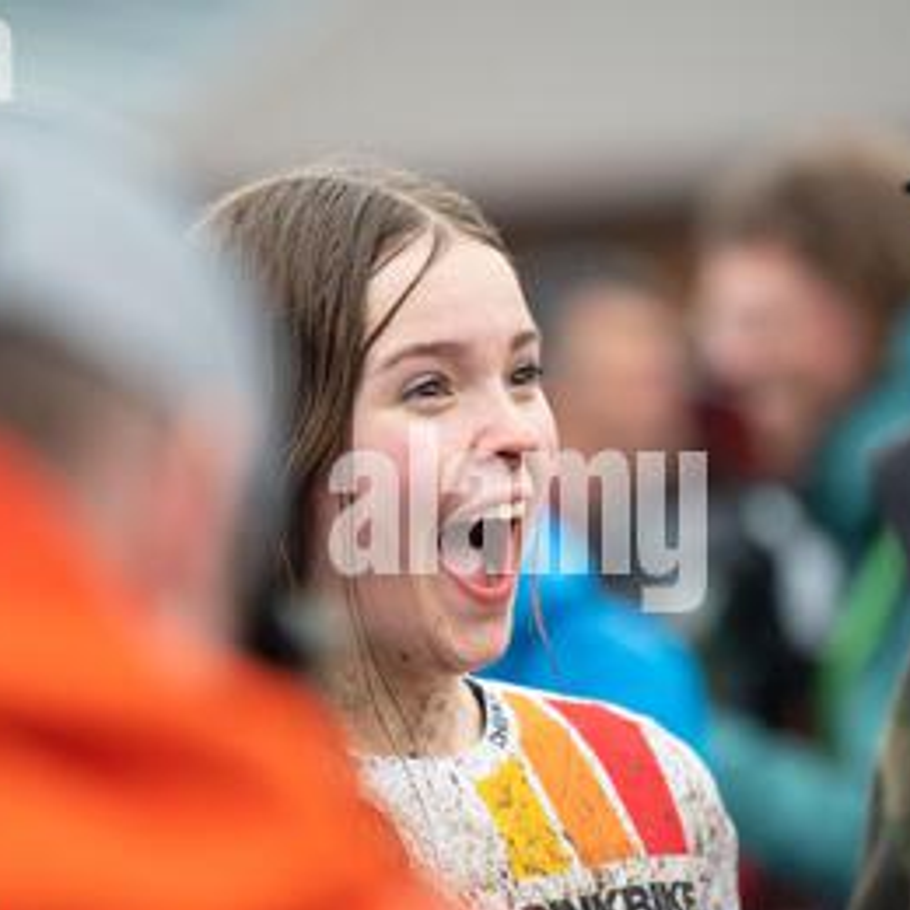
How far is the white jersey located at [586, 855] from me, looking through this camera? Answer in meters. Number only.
1.667
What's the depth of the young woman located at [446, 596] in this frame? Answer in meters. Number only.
1.640
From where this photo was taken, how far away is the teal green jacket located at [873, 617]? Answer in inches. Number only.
96.5
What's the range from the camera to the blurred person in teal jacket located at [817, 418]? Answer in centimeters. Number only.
277.7
